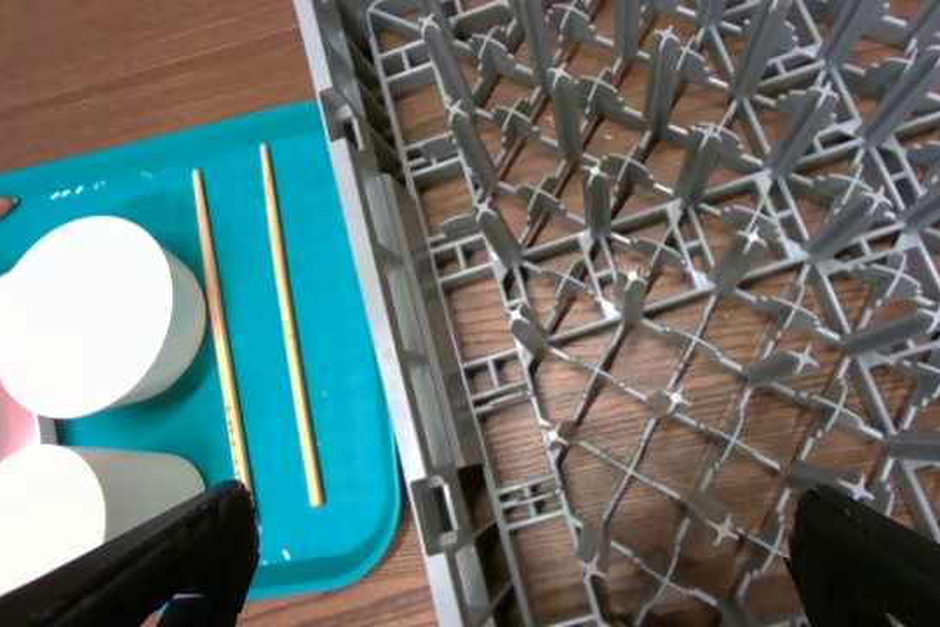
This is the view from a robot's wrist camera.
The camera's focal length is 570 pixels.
how much further does the gripper need to advance to be level with the chopsticks 24.8 cm
Is the tool tip left of the chopsticks? Write 1 for yes and 0 for no. 0
Align with the white bowl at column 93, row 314: left or right? Left
If the gripper moves 11 cm in the direction it points, is it still short of the white bowl, or not? Write 1 for yes and 0 for no. 1
